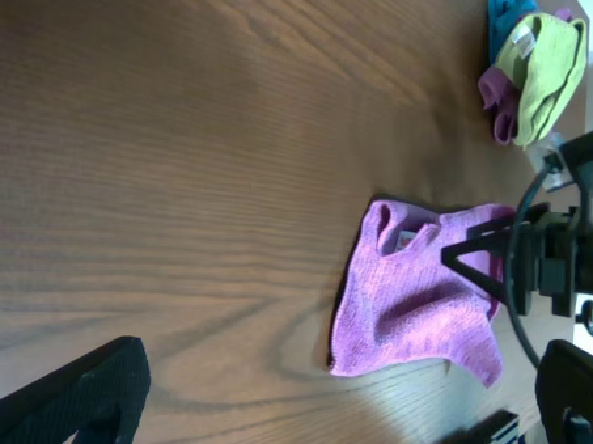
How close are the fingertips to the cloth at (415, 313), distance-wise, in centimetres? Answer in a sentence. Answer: From the end effector fingertips to the cloth at (415, 313) it is 34.0 centimetres.
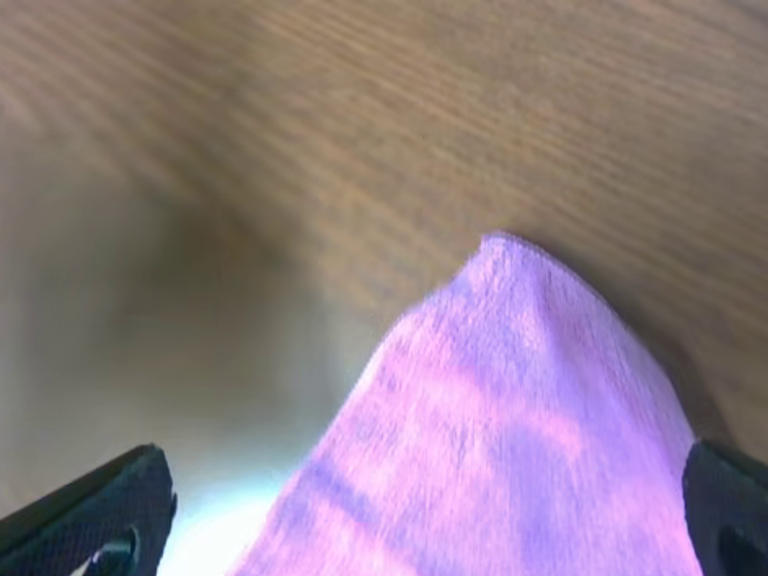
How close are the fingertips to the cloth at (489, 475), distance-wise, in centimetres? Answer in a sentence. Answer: From the end effector fingertips to the cloth it is 14.3 centimetres.
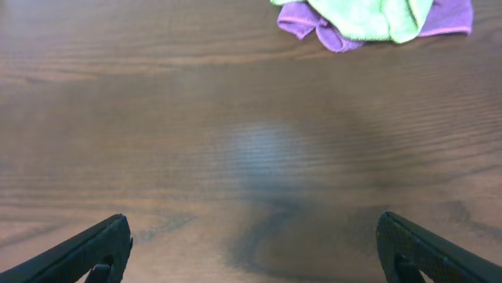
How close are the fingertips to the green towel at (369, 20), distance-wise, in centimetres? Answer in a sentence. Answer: From the end effector fingertips to the green towel at (369, 20) it is 27.3 centimetres.
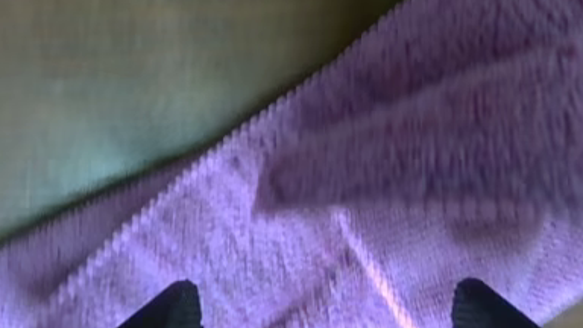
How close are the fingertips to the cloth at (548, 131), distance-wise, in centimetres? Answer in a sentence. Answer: From the end effector fingertips to the cloth it is 5.5 centimetres.
